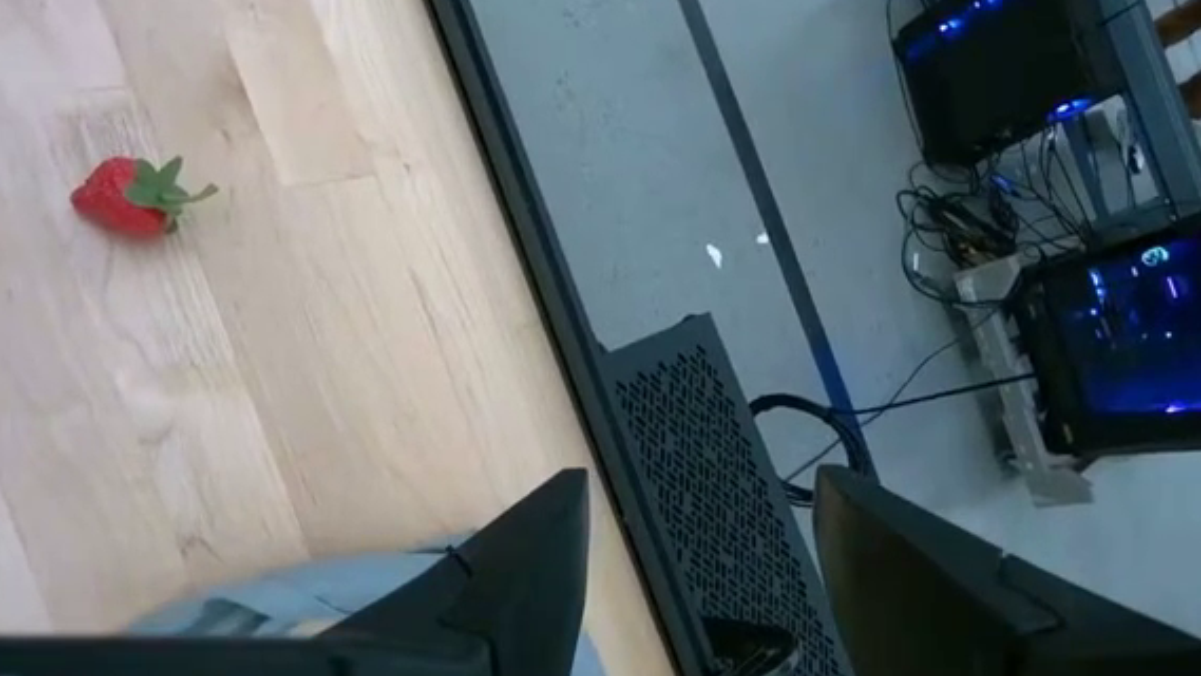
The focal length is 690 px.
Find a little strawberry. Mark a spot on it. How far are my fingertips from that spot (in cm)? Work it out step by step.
Where the fingertips would meet: pixel (697, 495), depth: about 10.9 cm
Little strawberry: pixel (131, 201), depth: about 28.6 cm
Forward = object depth - fingertip depth = 28.6 - 10.9 = 17.7 cm
Right of the fingertips: about -22.2 cm
Down from the fingertips: about -9.3 cm
Distance = sqrt(forward^2 + right^2 + down^2) = sqrt(17.7^2 + (-22.2)^2 + (-9.3)^2) = 29.9 cm
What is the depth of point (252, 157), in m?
0.34
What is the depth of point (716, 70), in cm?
179.7
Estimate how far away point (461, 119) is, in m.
0.41
